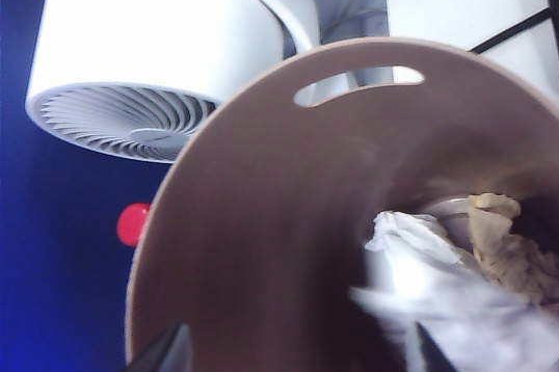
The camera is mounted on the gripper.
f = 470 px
Q: Please report the distance between the lens and the trash can at (247, 258).
A: 28.1 cm
Q: how far left or right do the fingers have to go to be in line with the trash can at (247, 258)
A: left: 4.8 cm
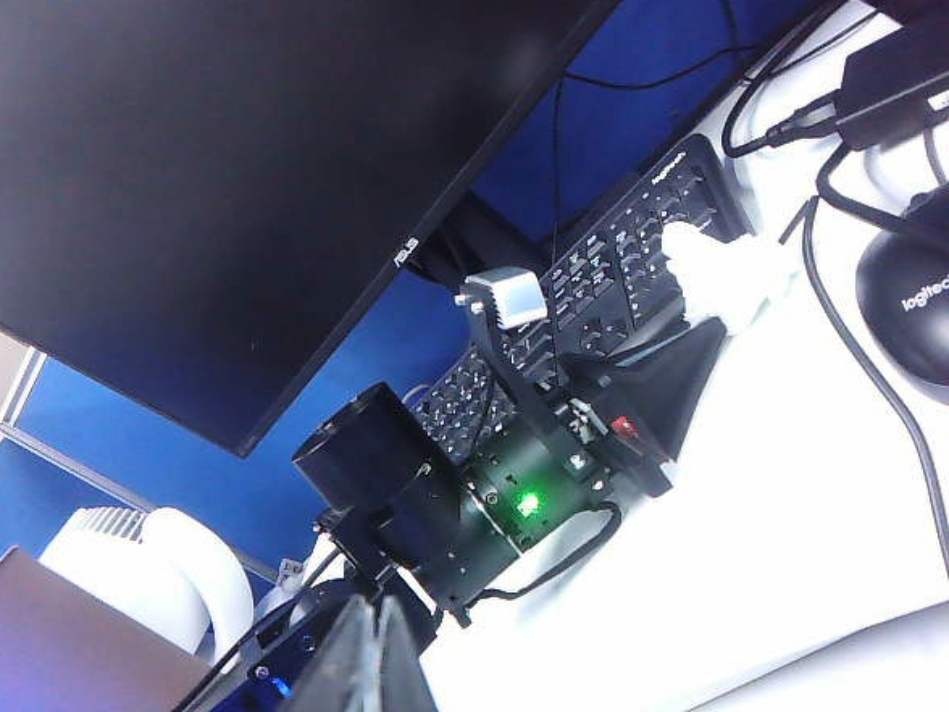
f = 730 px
Q: Please report the distance between the lens and the keyboard at (614, 296).
A: 48.5 cm
Q: how far left or right do the fingers have to go to be in line with the keyboard at (614, 296)
A: right: 11.5 cm
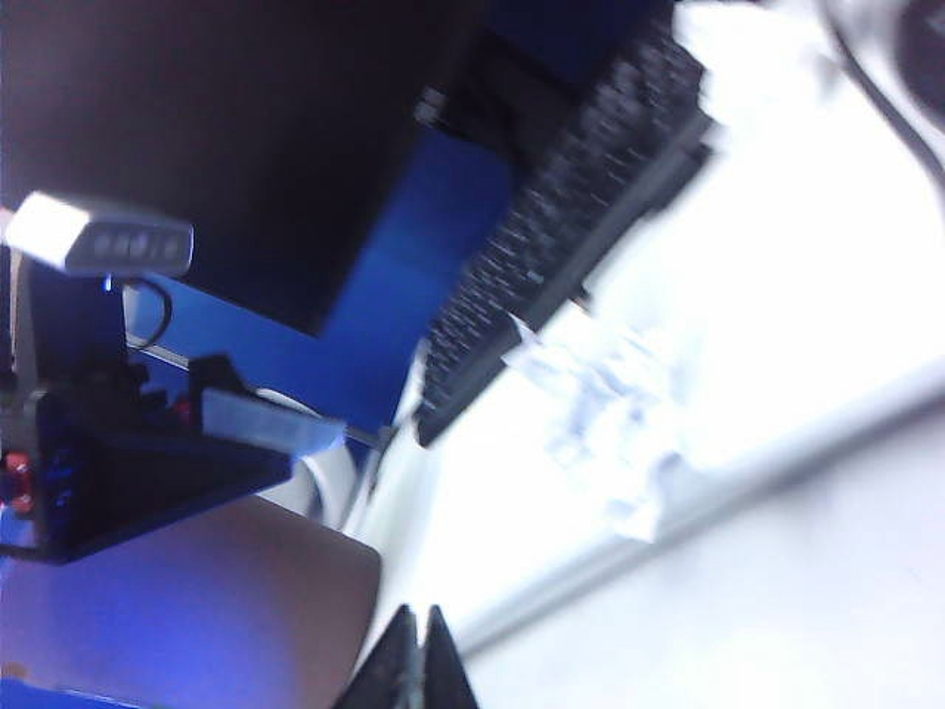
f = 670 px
Q: Please report the distance between the lens and the keyboard at (631, 148).
A: 40.9 cm
Q: how far left or right do the fingers have to go to be in line with the keyboard at (631, 148)
A: right: 9.3 cm
